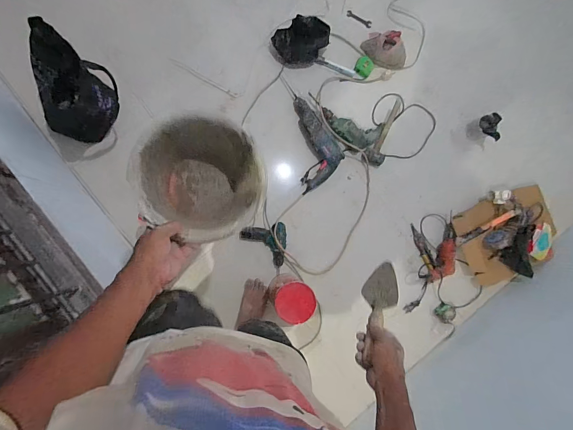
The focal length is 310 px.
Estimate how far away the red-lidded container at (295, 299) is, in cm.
125.9
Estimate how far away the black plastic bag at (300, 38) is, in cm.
139.2
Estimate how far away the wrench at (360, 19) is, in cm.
148.4
